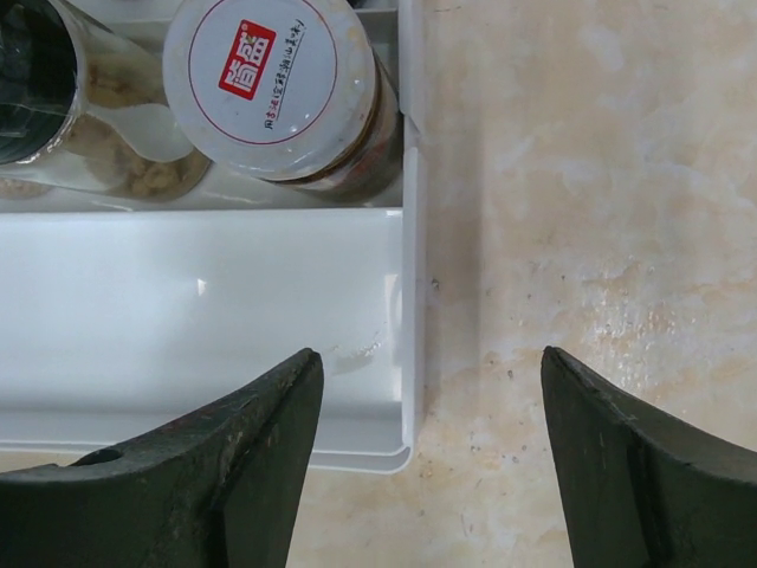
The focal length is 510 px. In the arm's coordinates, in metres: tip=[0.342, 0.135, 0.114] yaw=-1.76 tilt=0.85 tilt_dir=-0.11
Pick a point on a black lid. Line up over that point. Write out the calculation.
Black lid: pixel (7, 42)
Spot straight below the gripper: (453, 326)
Gap right in the image ≈ -0.117 m
Gap up in the image ≈ 0.089 m
Image right, in the arm's axes = (cos(yaw), sin(yaw)) = (cos(-1.76), sin(-1.76)) = (-0.188, -0.982)
Image up, in the arm's axes = (-sin(yaw), cos(yaw)) = (0.982, -0.188)
Move = gap right × image right + gap up × image up = -0.117 × (-0.188, -0.982) + 0.089 × (0.982, -0.188) = (0.109, 0.098) m
Goal = tip + move = (0.342, 0.135) + (0.109, 0.098) = (0.451, 0.233) m
Distance to move = √(0.109² + 0.098²) = 0.147 m
Lined up already (within 0.02 m)? 0.147 ≥ 0.02, so no
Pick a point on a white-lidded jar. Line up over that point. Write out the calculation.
White-lidded jar: pixel (279, 88)
Spot straight below the gripper: (453, 326)
Gap right in the image ≈ -0.043 m
Gap up in the image ≈ 0.077 m
Image right, in the arm's axes = (cos(yaw), sin(yaw)) = (cos(-1.76), sin(-1.76)) = (-0.188, -0.982)
Image up, in the arm's axes = (-sin(yaw), cos(yaw)) = (0.982, -0.188)
Move = gap right × image right + gap up × image up = -0.043 × (-0.188, -0.982) + 0.077 × (0.982, -0.188) = (0.084, 0.028) m
Goal = tip + move = (0.342, 0.135) + (0.084, 0.028) = (0.426, 0.163) m
Distance to move = √(0.084² + 0.028²) = 0.089 m
Lined up already (within 0.02 m)? 0.089 ≥ 0.02, so no
